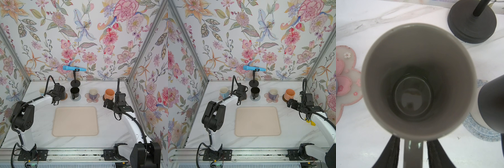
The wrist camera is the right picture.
side shift to align with the grey-blue coaster @ (477, 131): Right: 11.4 cm
finger alignment to the pink flower coaster @ (344, 81): Left: 12.9 cm, then up: 0.7 cm
the grey-blue coaster @ (477, 131) ahead of fingertips along the gripper's axis: 5.0 cm
